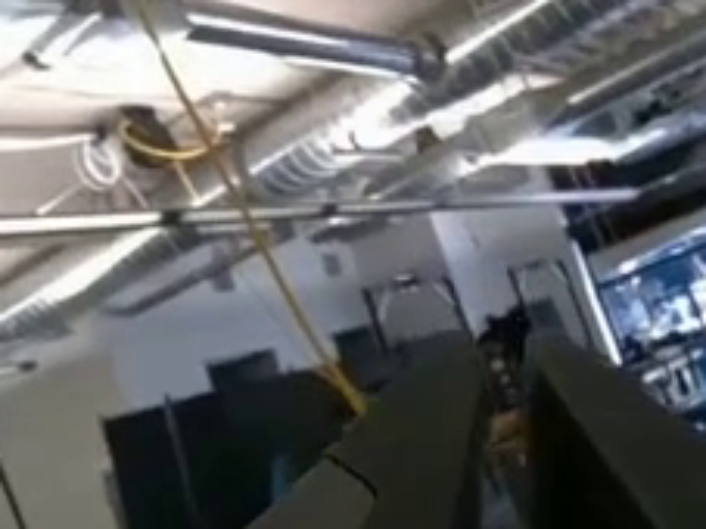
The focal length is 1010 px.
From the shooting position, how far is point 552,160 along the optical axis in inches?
201.80

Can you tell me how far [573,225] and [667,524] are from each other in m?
5.014

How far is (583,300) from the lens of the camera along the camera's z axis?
483.1 cm

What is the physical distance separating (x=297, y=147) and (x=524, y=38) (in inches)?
47.31

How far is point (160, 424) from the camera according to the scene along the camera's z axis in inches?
203.57

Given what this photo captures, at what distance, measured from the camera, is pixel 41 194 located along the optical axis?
440.2 centimetres

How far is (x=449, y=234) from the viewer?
5.101m

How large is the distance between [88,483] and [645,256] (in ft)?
9.671

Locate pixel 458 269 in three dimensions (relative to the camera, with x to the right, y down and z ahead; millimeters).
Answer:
(534, 20, 5038)

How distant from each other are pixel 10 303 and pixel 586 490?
5.352m

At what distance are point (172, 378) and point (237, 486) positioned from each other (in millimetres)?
658

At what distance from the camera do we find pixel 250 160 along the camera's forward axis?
491.9 cm

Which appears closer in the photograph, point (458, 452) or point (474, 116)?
point (458, 452)

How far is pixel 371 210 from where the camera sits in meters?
5.214

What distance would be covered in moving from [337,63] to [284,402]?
191.3 cm

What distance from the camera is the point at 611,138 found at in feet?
16.669

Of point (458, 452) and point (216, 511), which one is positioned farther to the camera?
point (216, 511)

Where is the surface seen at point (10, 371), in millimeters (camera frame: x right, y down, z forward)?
(-1771, 552, 5349)

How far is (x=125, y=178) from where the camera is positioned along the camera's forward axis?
4.684m

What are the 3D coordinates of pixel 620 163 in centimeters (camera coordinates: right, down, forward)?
(135.3, -51.2, 501.3)
